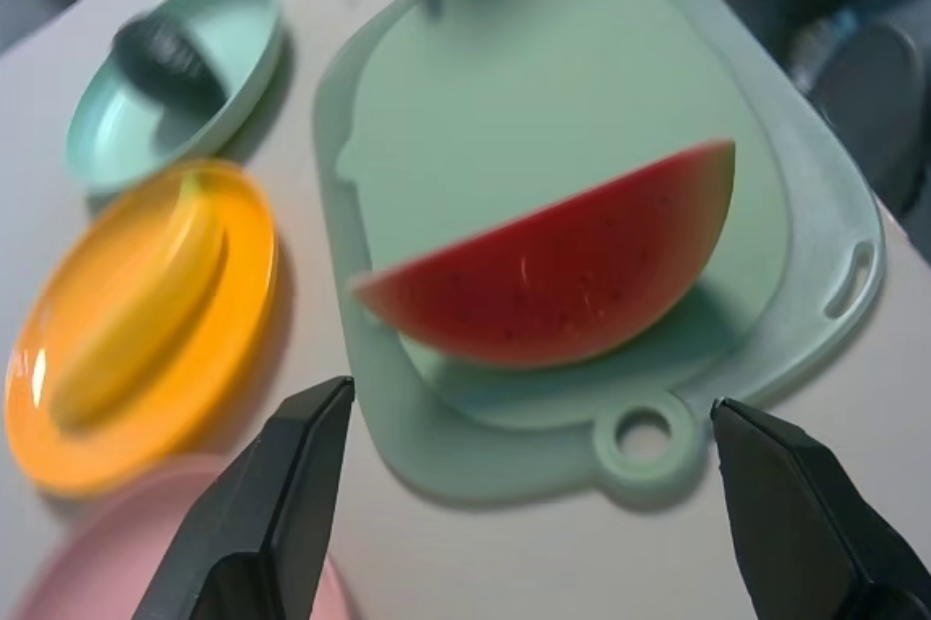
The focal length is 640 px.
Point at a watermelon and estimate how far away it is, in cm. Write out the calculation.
Pixel: (562, 284)
Edges: (416, 339), (725, 220)
Apparent span = √((725 - 416)² + (339 - 220)²) = 331 px
Actual span ≈ 11.3 cm
Distance from the camera = focal length · actual span / apparent span = 640 · 11.3 / 331 = 21.8 cm
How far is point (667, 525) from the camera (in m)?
0.217
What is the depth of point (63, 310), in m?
0.424
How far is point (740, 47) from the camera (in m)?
0.275
